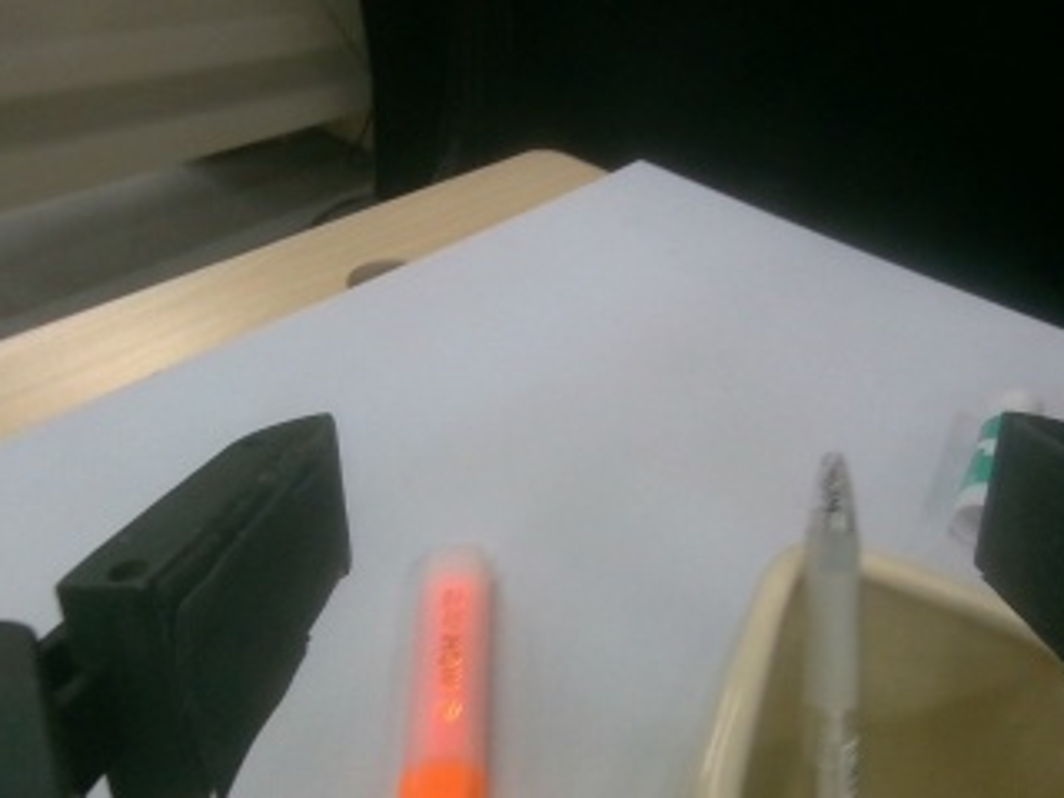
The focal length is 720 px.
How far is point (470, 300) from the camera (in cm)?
40.9
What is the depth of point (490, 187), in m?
0.569
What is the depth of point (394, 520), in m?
0.289
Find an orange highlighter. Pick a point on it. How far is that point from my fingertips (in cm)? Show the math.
Where the fingertips would meet: at (653, 447), depth ≈ 11.4 cm
Orange highlighter: at (447, 663), depth ≈ 23.1 cm
Forward = object depth − fingertip depth = 23.1 − 11.4 = 11.7 cm
Right of the fingertips ≈ -5.6 cm
Down from the fingertips ≈ 7.7 cm
Distance = √(forward² + right² + down²) = √(11.7² + (-5.6)² + 7.7²) = 15.1 cm
